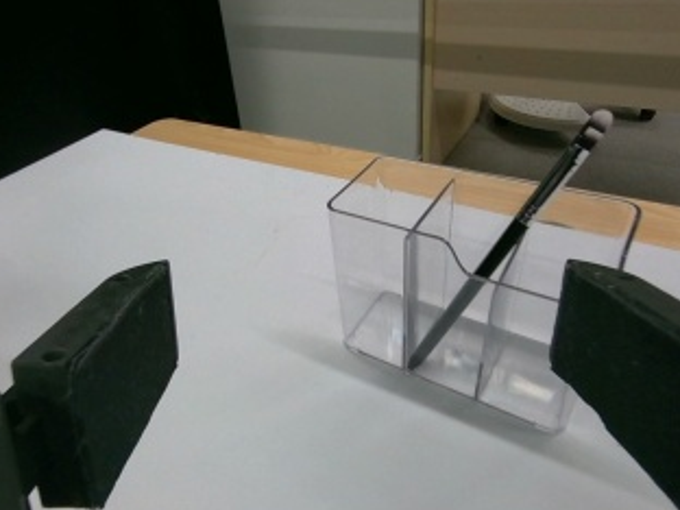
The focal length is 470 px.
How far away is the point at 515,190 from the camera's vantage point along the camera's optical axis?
238 millimetres

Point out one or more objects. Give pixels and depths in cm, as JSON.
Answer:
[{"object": "pen", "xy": [517, 225], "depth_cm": 22.7}, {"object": "organiser", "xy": [373, 256], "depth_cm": 23.0}]

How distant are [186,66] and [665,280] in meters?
1.504

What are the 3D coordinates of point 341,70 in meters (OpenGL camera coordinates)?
(0.003, 0.599, -1.539)

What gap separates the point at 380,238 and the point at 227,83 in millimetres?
1442

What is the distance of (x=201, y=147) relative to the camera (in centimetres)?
58.7

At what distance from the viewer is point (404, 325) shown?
24.7 centimetres

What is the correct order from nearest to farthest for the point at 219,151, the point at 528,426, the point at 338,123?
1. the point at 528,426
2. the point at 219,151
3. the point at 338,123

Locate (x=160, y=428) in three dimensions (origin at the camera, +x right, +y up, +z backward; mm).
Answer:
(-98, -94, -252)

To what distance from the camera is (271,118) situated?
1785 millimetres

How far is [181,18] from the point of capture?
1401mm

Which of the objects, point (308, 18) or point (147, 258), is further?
point (308, 18)

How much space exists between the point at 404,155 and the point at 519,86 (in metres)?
0.419

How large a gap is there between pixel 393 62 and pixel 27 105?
1.047 meters

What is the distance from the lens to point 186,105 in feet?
5.169

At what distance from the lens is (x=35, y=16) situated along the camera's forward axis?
1.213m

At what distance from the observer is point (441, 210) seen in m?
0.243
